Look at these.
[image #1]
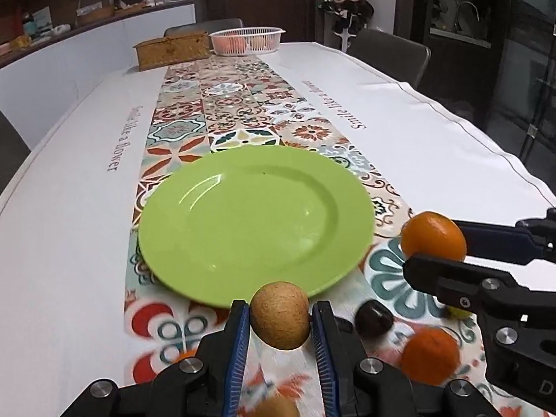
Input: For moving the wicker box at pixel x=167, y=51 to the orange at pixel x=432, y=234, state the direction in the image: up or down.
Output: down
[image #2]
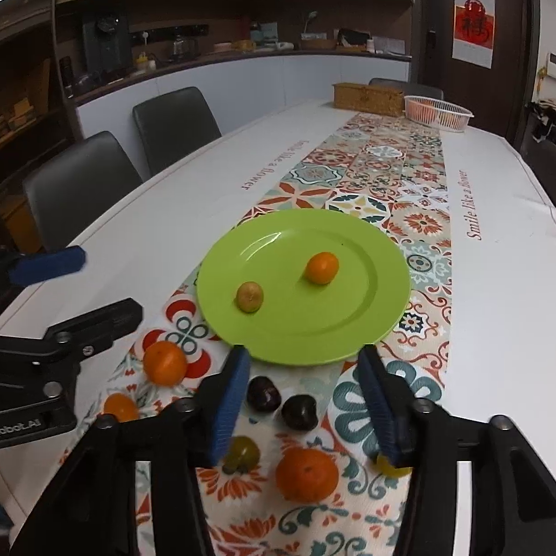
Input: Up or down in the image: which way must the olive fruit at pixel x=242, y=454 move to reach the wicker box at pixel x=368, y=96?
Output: up
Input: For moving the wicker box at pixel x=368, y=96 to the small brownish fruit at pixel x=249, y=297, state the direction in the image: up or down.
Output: down
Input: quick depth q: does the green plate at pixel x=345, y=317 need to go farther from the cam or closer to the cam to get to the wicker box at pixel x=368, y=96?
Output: farther
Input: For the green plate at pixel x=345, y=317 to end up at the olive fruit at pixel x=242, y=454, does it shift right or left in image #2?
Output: left
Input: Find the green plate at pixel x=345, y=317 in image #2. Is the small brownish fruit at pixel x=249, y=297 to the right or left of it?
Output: left
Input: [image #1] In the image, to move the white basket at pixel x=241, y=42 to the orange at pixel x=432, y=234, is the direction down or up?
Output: down
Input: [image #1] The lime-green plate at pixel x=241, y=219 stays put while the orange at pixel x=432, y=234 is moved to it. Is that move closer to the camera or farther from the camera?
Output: farther
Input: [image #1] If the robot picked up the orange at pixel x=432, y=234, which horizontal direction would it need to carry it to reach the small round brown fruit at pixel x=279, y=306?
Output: left
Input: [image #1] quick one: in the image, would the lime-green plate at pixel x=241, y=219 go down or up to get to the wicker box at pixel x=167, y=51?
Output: up
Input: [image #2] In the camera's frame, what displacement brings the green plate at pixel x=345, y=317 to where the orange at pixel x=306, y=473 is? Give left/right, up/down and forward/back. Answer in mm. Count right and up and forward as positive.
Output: [-37, -83, -117]
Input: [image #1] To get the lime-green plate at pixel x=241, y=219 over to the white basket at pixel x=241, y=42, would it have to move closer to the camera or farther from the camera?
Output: farther
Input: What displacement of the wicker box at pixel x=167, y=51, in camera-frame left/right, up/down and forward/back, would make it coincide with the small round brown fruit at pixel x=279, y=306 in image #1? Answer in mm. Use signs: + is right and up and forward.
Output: [+382, -645, -725]
